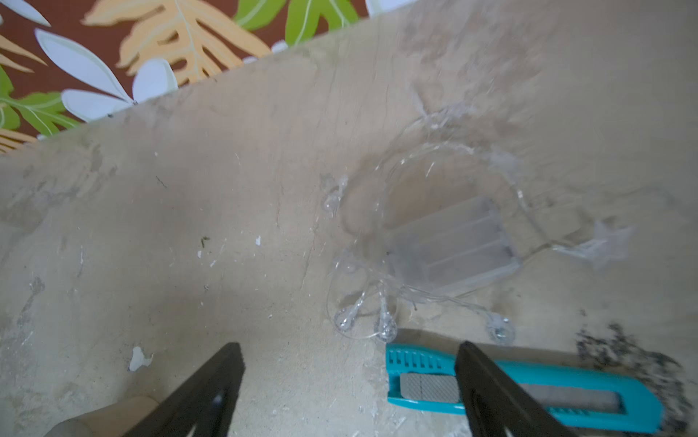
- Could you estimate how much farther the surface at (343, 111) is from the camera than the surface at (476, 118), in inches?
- Around 1.7 inches, I think.
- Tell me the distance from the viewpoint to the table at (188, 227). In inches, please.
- That's 10.7 inches.
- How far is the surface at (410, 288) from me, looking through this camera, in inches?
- 7.3 inches from the camera.
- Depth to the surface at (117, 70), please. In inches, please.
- Roughly 13.4 inches from the viewpoint.
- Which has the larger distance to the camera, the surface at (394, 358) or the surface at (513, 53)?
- The surface at (513, 53) is further.
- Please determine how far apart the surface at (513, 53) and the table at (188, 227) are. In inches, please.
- Looks like 14.0 inches.
